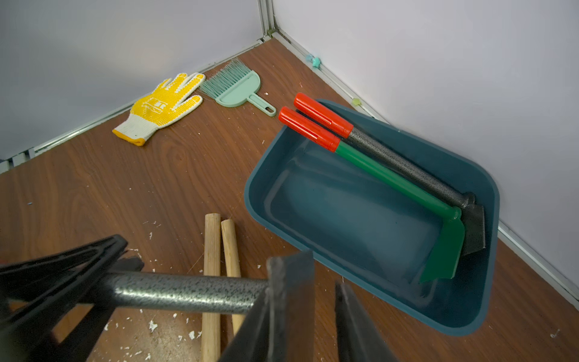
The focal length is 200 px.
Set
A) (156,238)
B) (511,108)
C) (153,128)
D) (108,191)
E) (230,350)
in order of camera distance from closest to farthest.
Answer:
(230,350) < (511,108) < (156,238) < (108,191) < (153,128)

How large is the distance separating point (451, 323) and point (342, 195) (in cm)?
21.9

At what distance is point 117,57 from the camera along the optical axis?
445 mm

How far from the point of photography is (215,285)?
0.420 ft

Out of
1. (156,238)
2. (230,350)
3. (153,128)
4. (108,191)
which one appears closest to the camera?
(230,350)

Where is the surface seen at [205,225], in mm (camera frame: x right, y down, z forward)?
(-159, 67, 342)

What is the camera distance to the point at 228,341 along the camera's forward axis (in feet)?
0.938

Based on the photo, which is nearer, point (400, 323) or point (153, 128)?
point (400, 323)

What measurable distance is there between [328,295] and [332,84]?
1.448ft

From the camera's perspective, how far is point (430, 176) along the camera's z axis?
1.128 feet

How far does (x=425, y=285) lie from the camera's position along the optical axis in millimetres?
313

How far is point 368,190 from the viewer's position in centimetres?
38.3

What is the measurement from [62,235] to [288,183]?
407mm

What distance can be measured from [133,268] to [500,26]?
0.445m

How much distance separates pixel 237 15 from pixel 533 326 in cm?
82.9

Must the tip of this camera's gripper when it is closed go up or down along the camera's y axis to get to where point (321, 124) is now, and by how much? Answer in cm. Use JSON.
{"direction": "up", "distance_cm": 14.6}

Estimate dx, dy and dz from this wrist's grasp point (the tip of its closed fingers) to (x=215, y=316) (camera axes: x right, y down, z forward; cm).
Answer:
(-11.8, 12.3, 18.7)

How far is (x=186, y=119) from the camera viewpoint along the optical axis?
0.471 meters

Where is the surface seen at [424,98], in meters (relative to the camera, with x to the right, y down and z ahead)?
(0.221, -0.140, 0.361)

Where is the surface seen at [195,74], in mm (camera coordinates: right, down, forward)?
(-269, -264, 525)

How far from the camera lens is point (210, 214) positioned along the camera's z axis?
34.9 centimetres

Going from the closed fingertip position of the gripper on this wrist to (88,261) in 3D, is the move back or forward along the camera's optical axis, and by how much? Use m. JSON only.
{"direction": "forward", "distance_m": 0.047}

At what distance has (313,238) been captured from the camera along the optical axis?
0.348 metres

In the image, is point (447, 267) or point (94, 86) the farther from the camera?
point (94, 86)

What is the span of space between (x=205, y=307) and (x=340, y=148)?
27.7 centimetres

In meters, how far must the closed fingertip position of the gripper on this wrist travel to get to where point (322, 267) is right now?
0.250

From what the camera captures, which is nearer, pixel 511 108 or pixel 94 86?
pixel 511 108
